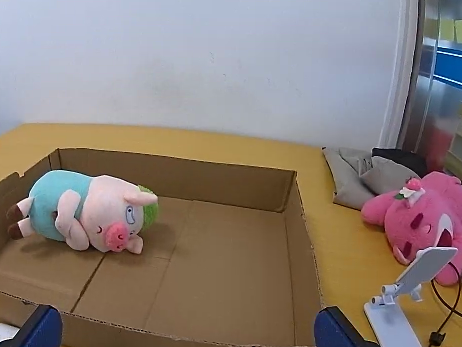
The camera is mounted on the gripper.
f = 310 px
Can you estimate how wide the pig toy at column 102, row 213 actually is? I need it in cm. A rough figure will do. about 10 cm
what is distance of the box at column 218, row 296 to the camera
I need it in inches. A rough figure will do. about 15 in
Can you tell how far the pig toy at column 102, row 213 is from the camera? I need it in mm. about 397 mm
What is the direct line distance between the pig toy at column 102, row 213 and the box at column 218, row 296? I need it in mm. about 184 mm
